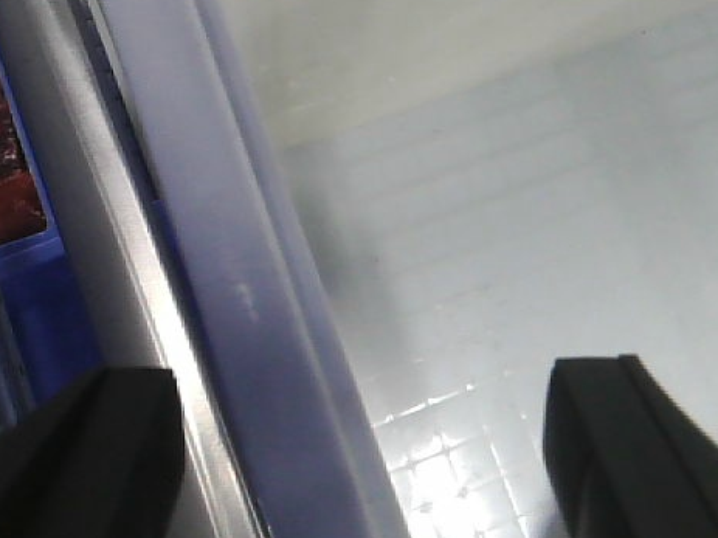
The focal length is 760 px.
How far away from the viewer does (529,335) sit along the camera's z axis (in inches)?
13.25

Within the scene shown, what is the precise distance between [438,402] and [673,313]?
0.367 feet

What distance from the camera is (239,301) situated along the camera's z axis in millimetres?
138

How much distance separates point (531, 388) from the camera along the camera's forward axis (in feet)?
1.092

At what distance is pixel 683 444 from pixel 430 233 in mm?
255

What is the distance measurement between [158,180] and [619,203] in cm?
25.8

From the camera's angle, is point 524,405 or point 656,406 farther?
point 524,405

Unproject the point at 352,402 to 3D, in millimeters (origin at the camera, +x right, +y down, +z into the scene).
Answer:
(-1, 23, 137)

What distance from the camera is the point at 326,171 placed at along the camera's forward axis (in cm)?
34.5

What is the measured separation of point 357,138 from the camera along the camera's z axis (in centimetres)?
34.7

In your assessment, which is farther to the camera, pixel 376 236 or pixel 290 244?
pixel 376 236

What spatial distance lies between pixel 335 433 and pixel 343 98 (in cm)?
19.6

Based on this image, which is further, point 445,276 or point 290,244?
point 445,276

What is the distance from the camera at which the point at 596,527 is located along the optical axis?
3.59 inches

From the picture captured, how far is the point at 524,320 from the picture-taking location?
33.8cm

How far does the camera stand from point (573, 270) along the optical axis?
34.2cm

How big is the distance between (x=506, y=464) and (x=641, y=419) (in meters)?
0.242

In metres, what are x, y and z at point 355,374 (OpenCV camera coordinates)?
(-0.001, 0.045, 0.333)

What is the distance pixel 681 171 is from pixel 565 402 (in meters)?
0.284

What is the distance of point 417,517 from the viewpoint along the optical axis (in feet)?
1.059

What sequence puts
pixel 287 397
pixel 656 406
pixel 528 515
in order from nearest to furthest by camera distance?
pixel 656 406 < pixel 287 397 < pixel 528 515

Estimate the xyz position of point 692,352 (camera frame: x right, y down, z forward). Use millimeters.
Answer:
(145, 36, 338)

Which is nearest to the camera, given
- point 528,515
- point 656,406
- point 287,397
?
point 656,406
